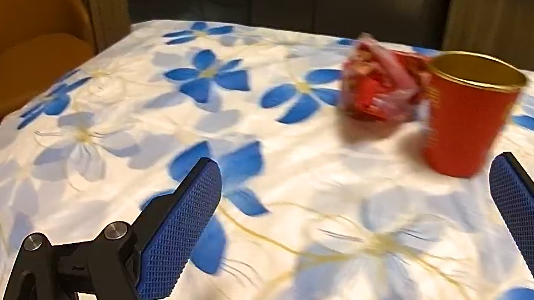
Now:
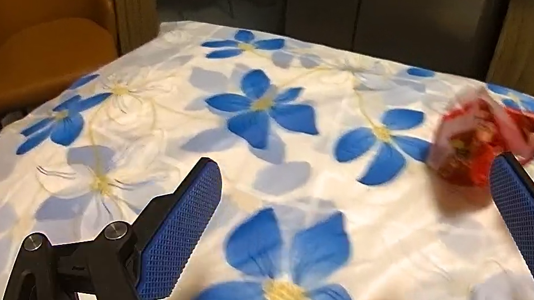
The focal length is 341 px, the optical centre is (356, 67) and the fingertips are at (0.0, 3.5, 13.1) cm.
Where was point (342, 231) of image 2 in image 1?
[258, 154]
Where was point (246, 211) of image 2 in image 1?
[187, 144]
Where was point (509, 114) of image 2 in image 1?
[394, 55]
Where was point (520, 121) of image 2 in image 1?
[406, 61]
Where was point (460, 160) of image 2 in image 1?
[352, 95]
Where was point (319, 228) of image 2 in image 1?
[240, 153]
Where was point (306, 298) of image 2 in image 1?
[224, 199]
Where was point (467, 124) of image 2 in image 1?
[354, 65]
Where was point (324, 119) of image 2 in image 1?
[256, 79]
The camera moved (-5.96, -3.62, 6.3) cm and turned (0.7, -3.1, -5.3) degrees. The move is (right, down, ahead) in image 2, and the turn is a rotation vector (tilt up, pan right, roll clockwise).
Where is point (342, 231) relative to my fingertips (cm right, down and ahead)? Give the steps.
Match in image 1: (258, 154)
Lens distortion: too large to triangulate
Depth by eye ≈ 19.1 cm
Right of the camera ≈ -0.8 cm
Down from the camera ≈ 10.0 cm
From the fingertips = (right, down, depth) − fingertips = (-0.8, 10.0, 19.1) − (0.0, 3.5, 13.1) = (-0.8, 6.5, 6.0) cm
Between the fingers? no
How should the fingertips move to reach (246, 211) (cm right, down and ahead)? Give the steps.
Match in image 1: (187, 144)
Lens distortion: too large to triangulate
Depth by eye ≈ 18.8 cm
Right of the camera ≈ -6.7 cm
Down from the camera ≈ 8.8 cm
From the fingertips = (right, down, depth) − fingertips = (-6.7, 8.8, 18.8) − (0.0, 3.5, 13.1) = (-6.7, 5.3, 5.7) cm
Between the fingers? no
